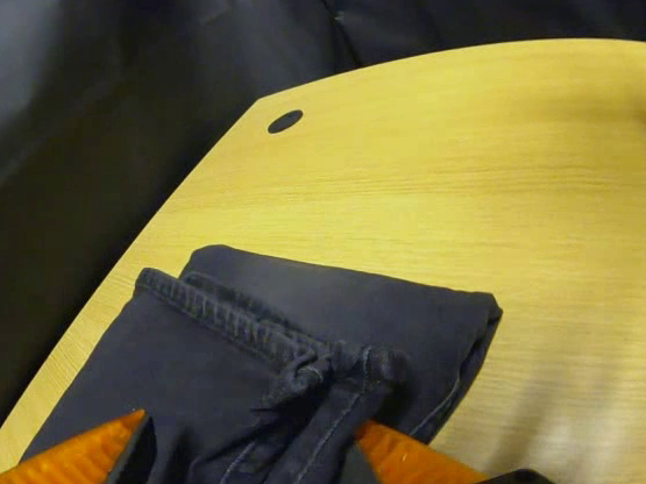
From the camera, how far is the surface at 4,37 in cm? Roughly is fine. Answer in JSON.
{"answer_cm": 27}
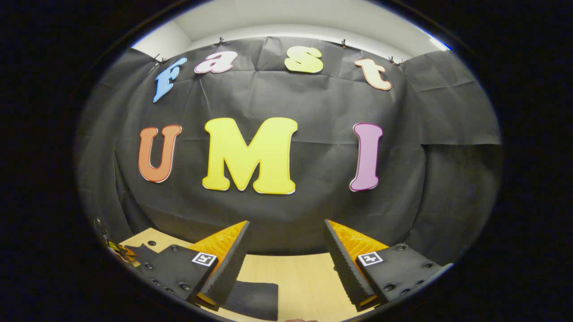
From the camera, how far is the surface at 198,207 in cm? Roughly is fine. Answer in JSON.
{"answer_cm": 50}
